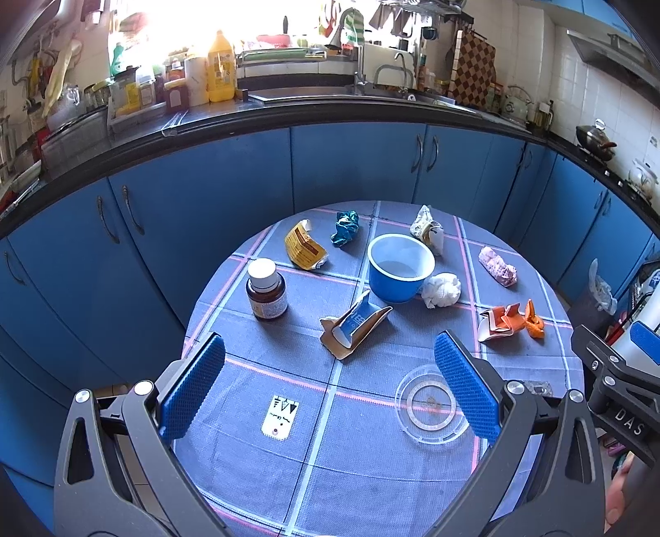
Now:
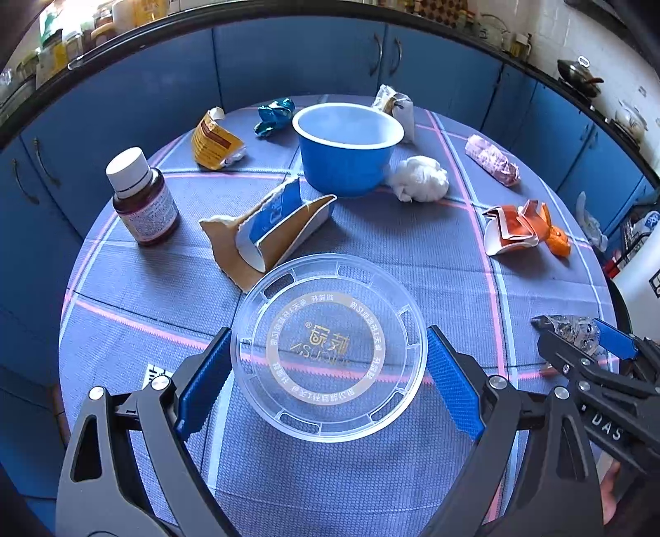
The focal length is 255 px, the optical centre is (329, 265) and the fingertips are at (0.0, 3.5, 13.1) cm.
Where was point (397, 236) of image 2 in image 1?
[423, 330]
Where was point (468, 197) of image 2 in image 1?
[473, 300]
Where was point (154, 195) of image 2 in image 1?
[280, 295]
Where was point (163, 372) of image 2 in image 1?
[285, 400]
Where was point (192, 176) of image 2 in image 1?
[289, 271]
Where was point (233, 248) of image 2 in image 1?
[333, 334]
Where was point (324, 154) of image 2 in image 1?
[386, 281]
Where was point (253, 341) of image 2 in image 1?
[344, 385]
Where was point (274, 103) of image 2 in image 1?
[345, 217]
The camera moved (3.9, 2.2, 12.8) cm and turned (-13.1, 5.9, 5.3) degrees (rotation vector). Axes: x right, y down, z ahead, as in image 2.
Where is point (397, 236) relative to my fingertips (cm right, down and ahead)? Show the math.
In image 1: (423, 330)
Lens distortion: too large to triangulate
Depth ≈ 17.8 cm
Right of the camera = (x - centre x) × depth / focal length = (397 - 329) × 17.8 / 255 = 4.7 cm
Down from the camera = (y - centre y) × depth / focal length = (236 - 265) × 17.8 / 255 = -2.0 cm
Offset = (right, down, depth) - fingertips = (4.7, -2.0, 17.8) - (0.0, 3.5, 13.1) = (4.7, -5.5, 4.7) cm
Is that point where the fingertips would close? no
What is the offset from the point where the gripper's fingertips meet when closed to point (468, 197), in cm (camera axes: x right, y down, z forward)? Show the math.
In image 1: (473, 300)
Lens distortion: too large to triangulate
Depth ≈ 21.3 cm
Right of the camera ≈ 13.4 cm
Down from the camera ≈ -6.5 cm
Offset = (right, down, depth) - fingertips = (13.4, -6.5, 21.3) - (0.0, 3.5, 13.1) = (13.4, -10.0, 8.2) cm
Is that point where the fingertips would close? no
